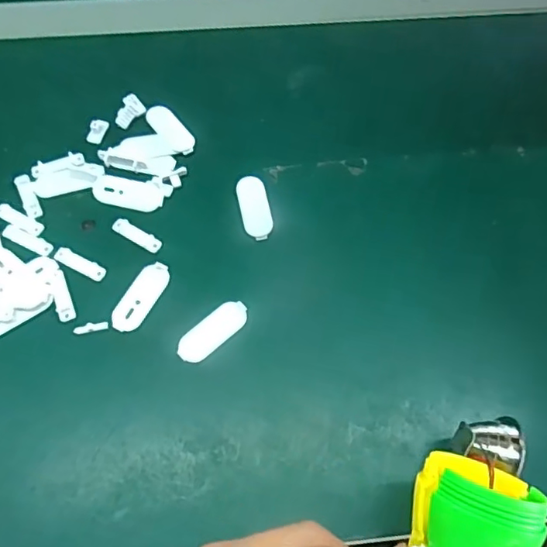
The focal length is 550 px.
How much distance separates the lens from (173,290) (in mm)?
366

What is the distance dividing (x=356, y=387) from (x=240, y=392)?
0.233 feet

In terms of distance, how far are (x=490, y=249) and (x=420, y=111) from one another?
0.406ft

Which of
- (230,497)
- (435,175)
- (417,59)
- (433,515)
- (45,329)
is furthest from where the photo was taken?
(417,59)

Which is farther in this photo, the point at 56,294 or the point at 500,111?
the point at 500,111

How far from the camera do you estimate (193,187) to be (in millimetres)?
396

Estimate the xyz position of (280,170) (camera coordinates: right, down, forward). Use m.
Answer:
(0.005, -0.076, 0.404)

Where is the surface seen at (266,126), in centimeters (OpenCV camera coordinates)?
(-0.5, -11.3, 42.0)

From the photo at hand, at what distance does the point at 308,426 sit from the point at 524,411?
0.140 meters

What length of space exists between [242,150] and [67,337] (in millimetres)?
180

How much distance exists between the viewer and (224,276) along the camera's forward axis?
1.212ft

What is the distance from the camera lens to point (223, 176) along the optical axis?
399mm

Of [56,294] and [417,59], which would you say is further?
[417,59]

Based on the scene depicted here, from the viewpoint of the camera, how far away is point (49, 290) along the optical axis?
363 millimetres

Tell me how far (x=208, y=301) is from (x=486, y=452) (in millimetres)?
188

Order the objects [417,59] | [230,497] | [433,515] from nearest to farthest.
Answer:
[433,515]
[230,497]
[417,59]

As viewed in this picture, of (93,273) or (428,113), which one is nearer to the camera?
(93,273)

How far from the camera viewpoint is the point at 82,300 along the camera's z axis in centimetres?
36.3

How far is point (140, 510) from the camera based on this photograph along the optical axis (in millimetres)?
313

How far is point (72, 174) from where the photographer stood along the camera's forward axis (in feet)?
1.310

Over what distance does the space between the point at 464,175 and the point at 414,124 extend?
0.187 ft

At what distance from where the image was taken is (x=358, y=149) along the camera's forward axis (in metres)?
0.412

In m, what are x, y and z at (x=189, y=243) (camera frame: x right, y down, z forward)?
(-0.058, -0.021, 0.379)
